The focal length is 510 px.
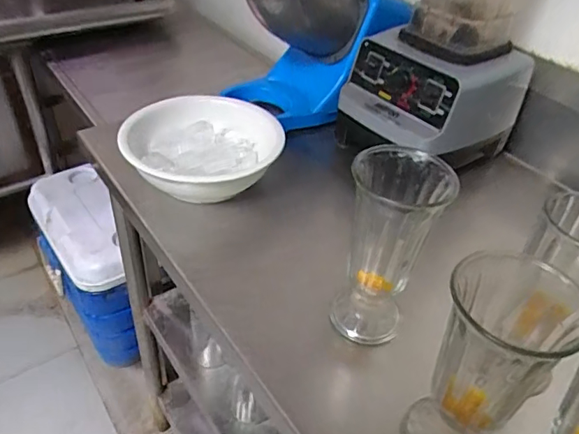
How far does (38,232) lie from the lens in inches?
50.68

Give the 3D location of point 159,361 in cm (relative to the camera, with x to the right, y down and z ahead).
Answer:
(-31.1, 34.7, 121.6)

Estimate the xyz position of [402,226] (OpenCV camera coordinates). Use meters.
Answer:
(0.094, 0.008, 0.423)

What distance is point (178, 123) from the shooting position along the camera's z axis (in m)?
0.70

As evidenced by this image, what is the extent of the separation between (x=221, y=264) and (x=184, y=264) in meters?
0.05

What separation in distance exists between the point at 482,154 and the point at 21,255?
154.5cm

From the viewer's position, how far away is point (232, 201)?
676mm

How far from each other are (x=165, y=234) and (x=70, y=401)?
3.248ft

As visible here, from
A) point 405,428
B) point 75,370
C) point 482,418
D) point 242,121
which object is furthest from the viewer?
point 75,370

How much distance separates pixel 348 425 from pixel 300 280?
155 millimetres

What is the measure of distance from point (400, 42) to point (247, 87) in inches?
12.04

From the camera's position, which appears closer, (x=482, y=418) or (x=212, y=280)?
(x=482, y=418)

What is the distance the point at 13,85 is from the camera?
136.0 centimetres

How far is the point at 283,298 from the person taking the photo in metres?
0.54

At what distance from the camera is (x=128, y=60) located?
1.23m

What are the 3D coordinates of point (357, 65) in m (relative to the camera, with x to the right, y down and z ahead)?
(0.103, -0.228, 0.765)

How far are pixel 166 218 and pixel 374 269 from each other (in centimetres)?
30.8

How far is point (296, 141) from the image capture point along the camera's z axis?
2.687ft

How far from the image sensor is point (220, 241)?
2.030 feet

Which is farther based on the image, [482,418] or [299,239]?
[299,239]

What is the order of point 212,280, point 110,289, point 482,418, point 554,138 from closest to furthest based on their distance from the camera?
point 482,418
point 212,280
point 554,138
point 110,289

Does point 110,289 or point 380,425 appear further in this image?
point 110,289

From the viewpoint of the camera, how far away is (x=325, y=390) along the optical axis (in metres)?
0.51
